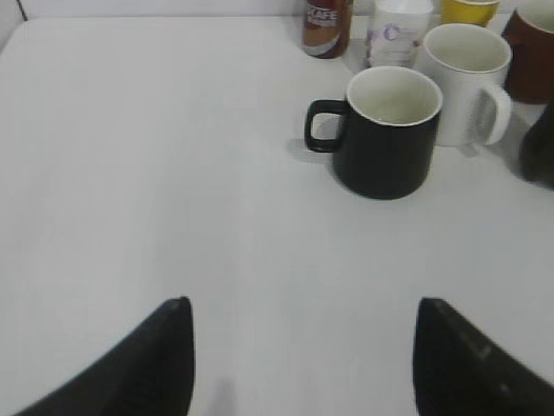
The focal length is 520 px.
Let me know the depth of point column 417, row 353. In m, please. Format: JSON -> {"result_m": 0.114}
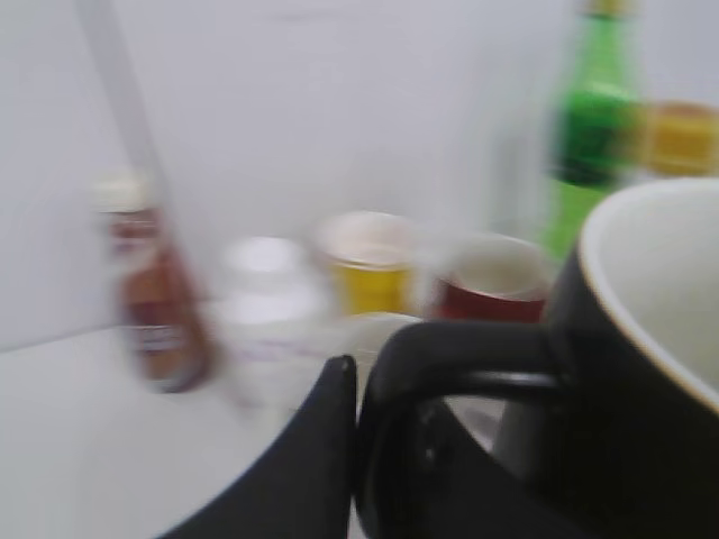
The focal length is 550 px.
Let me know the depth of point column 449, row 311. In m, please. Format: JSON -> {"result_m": 0.359}
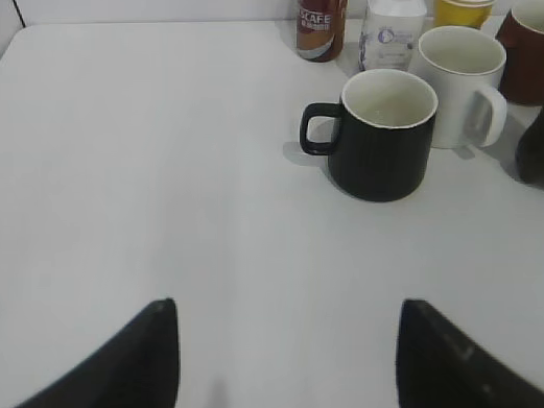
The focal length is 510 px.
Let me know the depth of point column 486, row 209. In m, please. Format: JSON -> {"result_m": 0.453}
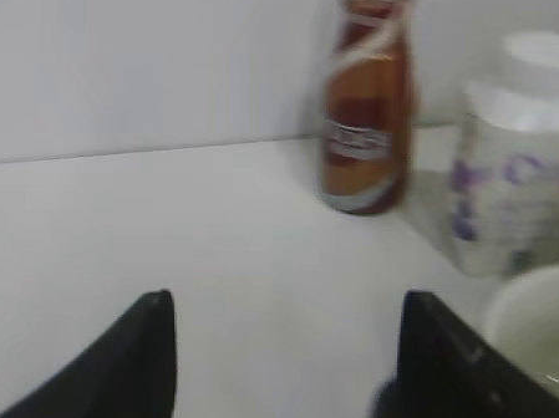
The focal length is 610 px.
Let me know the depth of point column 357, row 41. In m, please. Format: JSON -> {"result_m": 0.320}
